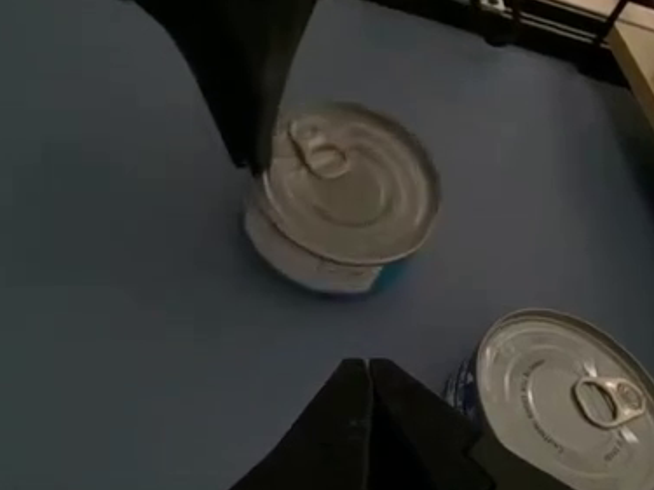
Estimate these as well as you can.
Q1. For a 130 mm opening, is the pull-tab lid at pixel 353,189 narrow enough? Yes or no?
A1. Yes

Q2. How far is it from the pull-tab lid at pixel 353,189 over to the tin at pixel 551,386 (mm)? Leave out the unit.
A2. 110

